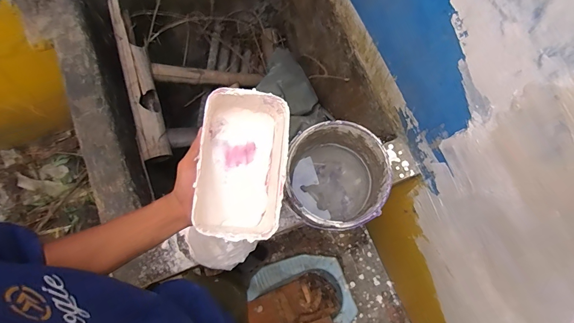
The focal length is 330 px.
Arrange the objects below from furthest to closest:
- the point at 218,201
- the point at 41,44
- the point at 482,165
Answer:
the point at 41,44 → the point at 482,165 → the point at 218,201

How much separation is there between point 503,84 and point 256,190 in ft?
1.190

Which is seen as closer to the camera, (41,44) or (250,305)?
(41,44)

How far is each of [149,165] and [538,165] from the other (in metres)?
0.843

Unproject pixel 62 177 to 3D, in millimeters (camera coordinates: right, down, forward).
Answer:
(-1026, 71, 1511)

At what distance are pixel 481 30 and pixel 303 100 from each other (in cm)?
79.2

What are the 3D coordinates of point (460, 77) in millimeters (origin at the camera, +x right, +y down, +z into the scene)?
(267, -128, 507)

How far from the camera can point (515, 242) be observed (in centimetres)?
53.7

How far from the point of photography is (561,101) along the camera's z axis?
1.181 feet

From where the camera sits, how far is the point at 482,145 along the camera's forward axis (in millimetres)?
517

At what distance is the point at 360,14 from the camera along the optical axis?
2.438 ft

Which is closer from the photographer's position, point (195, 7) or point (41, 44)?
point (41, 44)

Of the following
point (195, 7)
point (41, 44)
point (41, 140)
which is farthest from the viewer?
point (41, 140)

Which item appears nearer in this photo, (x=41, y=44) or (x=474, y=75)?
(x=474, y=75)

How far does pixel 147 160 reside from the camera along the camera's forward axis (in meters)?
0.891

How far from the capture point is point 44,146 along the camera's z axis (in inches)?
65.61

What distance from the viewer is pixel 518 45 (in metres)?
0.386

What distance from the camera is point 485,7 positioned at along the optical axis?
413 millimetres

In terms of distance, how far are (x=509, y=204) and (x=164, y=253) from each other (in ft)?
2.192

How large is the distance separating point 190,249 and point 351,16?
0.667 m

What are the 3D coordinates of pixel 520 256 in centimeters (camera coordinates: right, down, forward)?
(38.0, 15.5, 53.6)

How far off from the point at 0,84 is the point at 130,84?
708 mm

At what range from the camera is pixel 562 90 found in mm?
355
